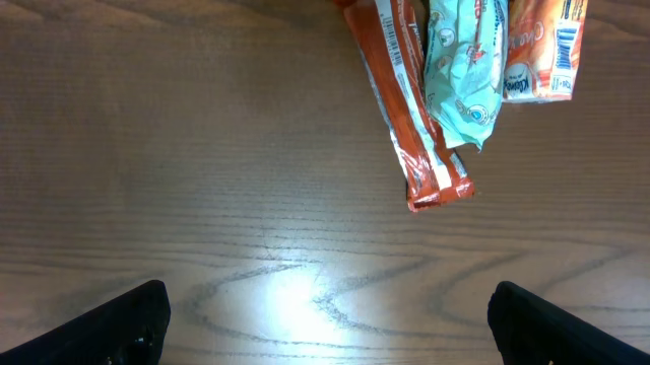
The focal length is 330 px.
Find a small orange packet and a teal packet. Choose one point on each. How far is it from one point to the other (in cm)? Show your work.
Small orange packet: at (380, 19), depth ~ 21.3 cm
Teal packet: at (468, 21), depth ~ 20.5 cm
Offset in the image plane ~ 5.4 cm
Depth offset = 21.3 - 20.5 = 0.8 cm
Distance = sqrt(offset in the image plane**2 + depth offset**2) = sqrt(5.4**2 + 0.8**2) = 5.5 cm
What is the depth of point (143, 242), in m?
0.251
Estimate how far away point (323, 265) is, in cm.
27.2
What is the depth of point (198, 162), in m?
0.243
